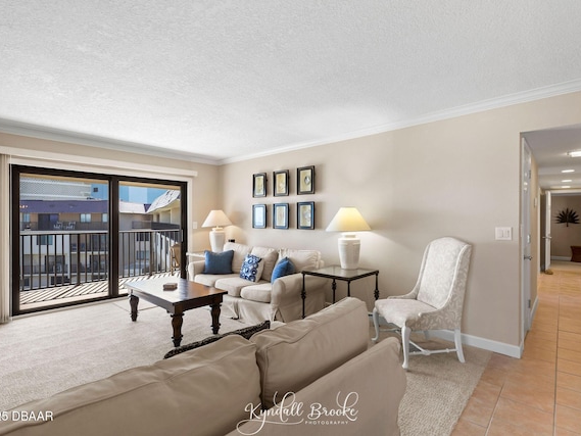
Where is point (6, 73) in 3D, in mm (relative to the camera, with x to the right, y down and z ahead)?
(-2257, -1154, 2544)

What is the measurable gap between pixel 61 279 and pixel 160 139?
126 inches

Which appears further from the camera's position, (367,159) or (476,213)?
(367,159)

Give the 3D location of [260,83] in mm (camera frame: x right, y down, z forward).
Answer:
(-256, -1171, 2729)

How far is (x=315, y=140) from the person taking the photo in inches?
178

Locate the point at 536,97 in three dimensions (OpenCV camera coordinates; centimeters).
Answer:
(224, -110, 281)

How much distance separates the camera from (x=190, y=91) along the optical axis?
9.51 ft

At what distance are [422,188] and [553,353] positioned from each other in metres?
2.02

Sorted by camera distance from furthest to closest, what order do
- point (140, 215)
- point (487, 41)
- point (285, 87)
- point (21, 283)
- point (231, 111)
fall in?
point (140, 215) > point (21, 283) > point (231, 111) > point (285, 87) > point (487, 41)

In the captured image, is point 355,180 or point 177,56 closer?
point 177,56

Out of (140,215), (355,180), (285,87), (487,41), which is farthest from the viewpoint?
(140,215)

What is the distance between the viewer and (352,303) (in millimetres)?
1475

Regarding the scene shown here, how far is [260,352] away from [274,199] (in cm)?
421

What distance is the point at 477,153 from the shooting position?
3.14 meters

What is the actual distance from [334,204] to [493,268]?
6.68 feet

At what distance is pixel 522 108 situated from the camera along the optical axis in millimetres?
2893

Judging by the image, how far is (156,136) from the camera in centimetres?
443

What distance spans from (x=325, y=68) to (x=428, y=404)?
8.50 ft

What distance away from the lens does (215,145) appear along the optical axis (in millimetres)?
4960

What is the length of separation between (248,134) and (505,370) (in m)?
3.82

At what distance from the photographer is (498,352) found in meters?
2.98

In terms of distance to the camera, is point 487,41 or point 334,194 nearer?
point 487,41

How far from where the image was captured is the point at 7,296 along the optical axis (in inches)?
155
